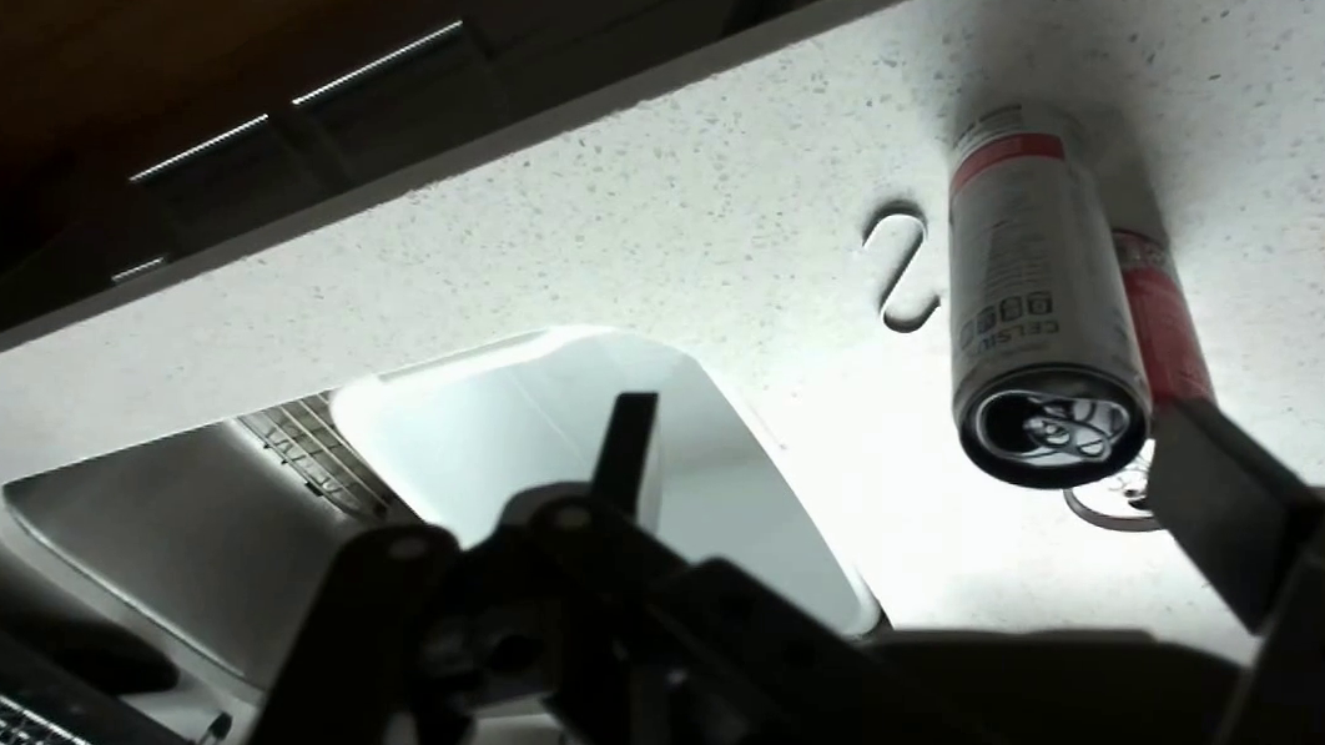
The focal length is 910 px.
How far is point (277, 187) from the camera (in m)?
0.759
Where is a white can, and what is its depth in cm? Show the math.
Location: (1052, 389)
Opposite edges: (950, 318), (1120, 277)
Size in pixels = √((1120 − 950)² + (318 − 277)²) = 175 px
Physical size ≈ 5.3 cm
Distance = focal length × physical size / size in pixels = 910 × 5.3 / 175 = 27.6 cm
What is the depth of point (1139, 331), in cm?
34.2
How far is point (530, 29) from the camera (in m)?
0.656
